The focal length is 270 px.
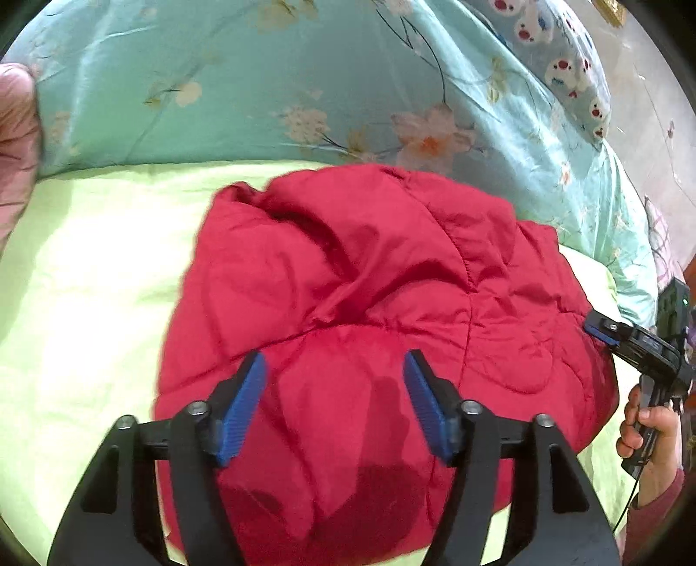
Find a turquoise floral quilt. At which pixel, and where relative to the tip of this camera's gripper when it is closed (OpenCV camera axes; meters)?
[260, 78], offset (-0.076, -0.247, 0.078)

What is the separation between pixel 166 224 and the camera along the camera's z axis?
0.239 metres

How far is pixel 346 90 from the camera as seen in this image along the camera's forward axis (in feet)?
0.758

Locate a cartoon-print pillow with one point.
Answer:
[565,65]

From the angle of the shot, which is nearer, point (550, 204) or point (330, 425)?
point (330, 425)

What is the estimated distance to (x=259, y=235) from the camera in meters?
0.163

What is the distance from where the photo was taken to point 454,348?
0.492ft

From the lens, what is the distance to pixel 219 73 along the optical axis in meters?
0.194

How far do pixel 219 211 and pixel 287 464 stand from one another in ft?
0.572

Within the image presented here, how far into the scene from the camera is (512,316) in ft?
0.580

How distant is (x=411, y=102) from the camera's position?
240 millimetres

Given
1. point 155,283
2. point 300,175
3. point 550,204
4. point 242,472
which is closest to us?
point 242,472

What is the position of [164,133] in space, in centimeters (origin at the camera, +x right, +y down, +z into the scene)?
(-20.4, -18.0, 23.4)

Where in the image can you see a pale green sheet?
[87,270]

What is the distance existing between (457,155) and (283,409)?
1.133 feet

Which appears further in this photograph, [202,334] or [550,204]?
[550,204]

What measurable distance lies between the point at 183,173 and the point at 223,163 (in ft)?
0.168

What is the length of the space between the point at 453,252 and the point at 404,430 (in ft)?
0.385

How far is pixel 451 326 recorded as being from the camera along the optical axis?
157mm

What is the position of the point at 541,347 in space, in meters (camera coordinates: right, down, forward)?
(0.165, 0.050, 0.164)
